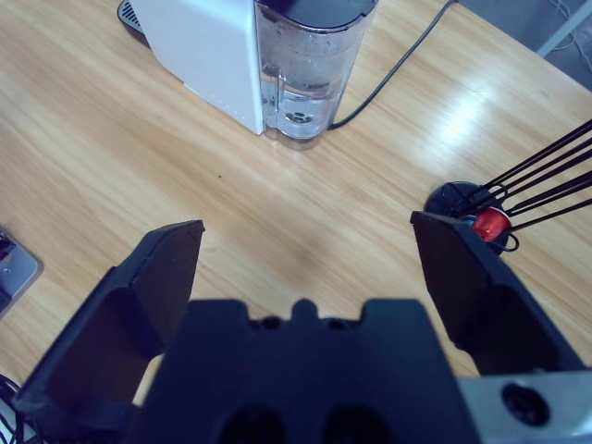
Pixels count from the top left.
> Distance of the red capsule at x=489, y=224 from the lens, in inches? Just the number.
11.1
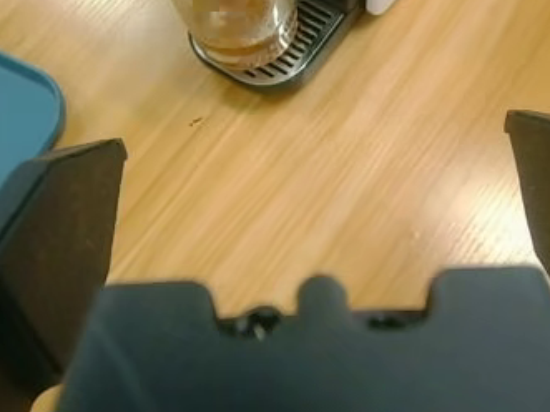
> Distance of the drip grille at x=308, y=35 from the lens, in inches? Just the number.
11.8
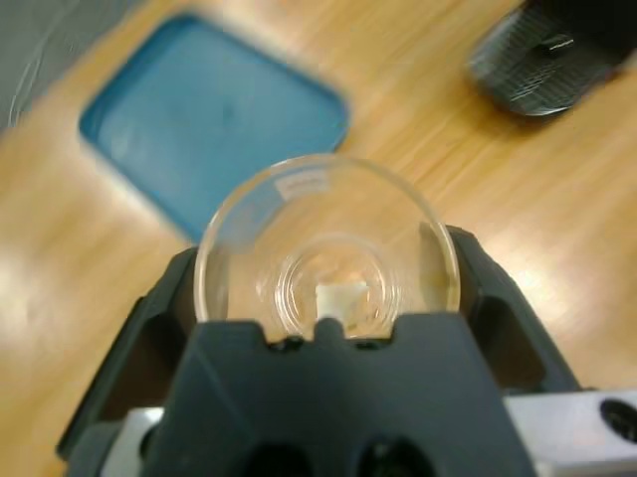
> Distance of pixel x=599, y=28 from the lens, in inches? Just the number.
7.5
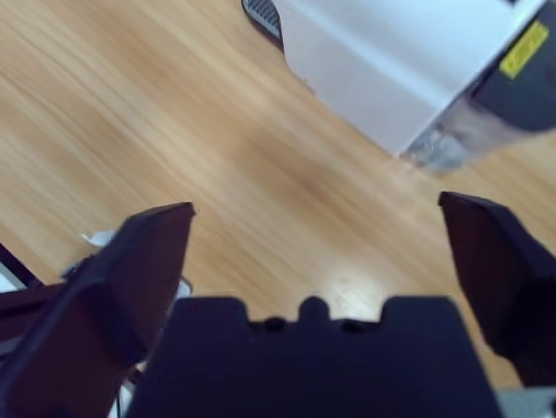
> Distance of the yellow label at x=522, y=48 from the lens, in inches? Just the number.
8.4
